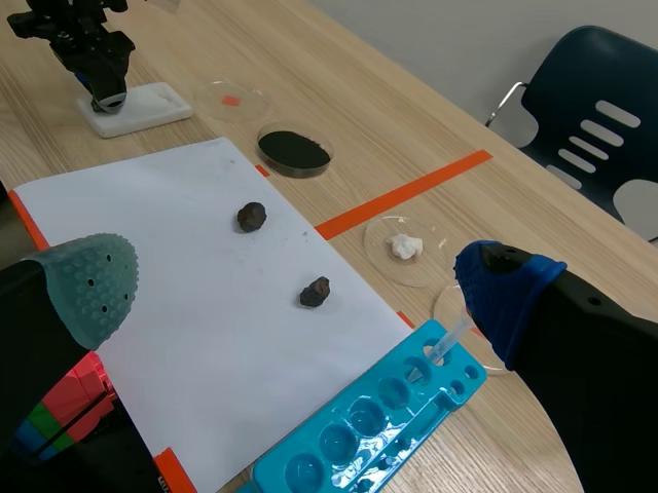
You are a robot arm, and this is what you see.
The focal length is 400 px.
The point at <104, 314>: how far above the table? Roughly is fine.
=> 0.19 meters.
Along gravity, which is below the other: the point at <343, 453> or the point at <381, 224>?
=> The point at <381, 224>.
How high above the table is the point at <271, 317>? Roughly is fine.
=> 0.00 meters.
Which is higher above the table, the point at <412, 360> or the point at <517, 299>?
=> The point at <517, 299>.
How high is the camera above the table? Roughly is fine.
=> 0.29 meters.
